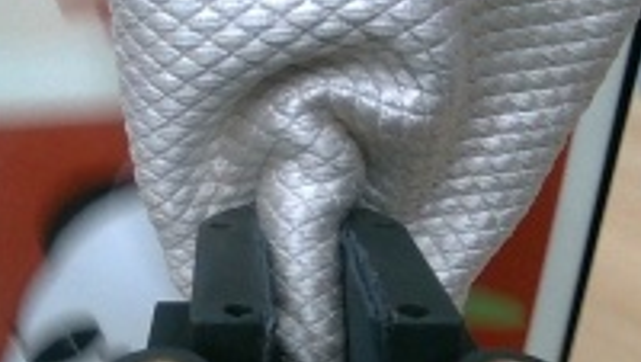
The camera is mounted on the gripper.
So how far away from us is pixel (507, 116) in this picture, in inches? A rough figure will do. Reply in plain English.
Measured from the camera, pixel (507, 116) is 4 inches away.
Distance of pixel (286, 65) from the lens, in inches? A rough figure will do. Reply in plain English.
The estimated depth of pixel (286, 65) from the camera is 4 inches.
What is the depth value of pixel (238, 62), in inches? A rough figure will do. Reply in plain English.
Looking through the camera, pixel (238, 62) is about 3 inches away.
